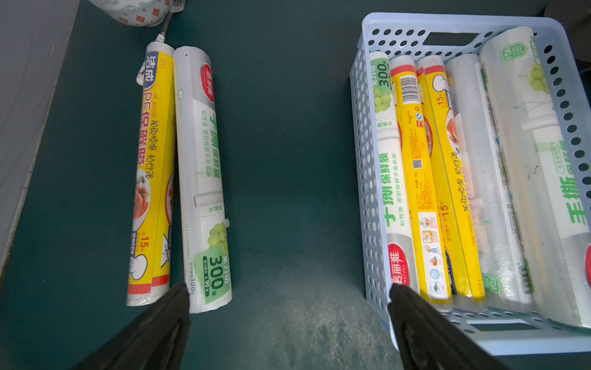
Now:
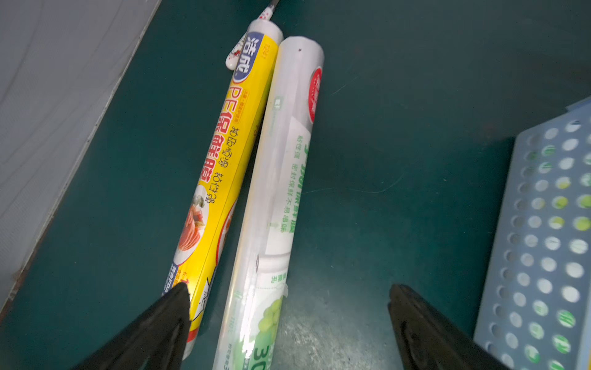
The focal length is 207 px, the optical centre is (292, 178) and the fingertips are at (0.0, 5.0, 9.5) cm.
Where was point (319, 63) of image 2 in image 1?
[206, 60]
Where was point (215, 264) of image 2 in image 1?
[168, 224]
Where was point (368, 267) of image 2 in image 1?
[283, 186]
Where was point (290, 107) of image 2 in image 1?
[189, 93]
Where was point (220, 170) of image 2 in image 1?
[151, 152]
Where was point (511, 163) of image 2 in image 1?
[351, 90]
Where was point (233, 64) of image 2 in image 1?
[142, 80]
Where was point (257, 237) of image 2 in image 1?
[190, 185]
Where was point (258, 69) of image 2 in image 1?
[161, 76]
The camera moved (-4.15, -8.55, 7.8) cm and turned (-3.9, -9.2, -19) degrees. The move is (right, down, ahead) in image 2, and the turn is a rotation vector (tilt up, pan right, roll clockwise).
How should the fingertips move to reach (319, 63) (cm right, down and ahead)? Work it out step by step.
Same point in image 1: (206, 60)
Lens distortion: small, but non-square pixels can throw off triangulation
Depth: about 20.1 cm
Right of the camera: about 2.6 cm
Down from the camera: about -10.5 cm
From the fingertips = (right, down, depth) - fingertips = (2.6, -10.5, 20.1) - (0.0, 5.0, 9.5) = (2.6, -15.5, 10.6) cm
Between the fingers? no
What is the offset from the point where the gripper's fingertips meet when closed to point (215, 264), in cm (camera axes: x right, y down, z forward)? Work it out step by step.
Same point in image 1: (168, 224)
Lens distortion: small
Without the rotation = (168, 224) rotated by (3.9, 9.2, 19) degrees = (205, 173)
Shift in y = 173 - 264 = -91 px
Pixels from centre = 173 - 178 = -5 px
Depth = (focal length * move down - pixels from centre * move ahead) / shift = (207 * (-8.55) - (-5) * 7.8) / (-91) = (-1769.85 - (-39)) / (-91) = -1730.85 / (-91) = 19.0 cm
Right of the camera: about -7.1 cm
Down from the camera: about 7.3 cm
From the fingertips = (right, down, depth) - fingertips = (-7.1, 7.3, 19.0) - (0.0, 5.0, 9.5) = (-7.1, 2.3, 9.5) cm
Between the fingers? no
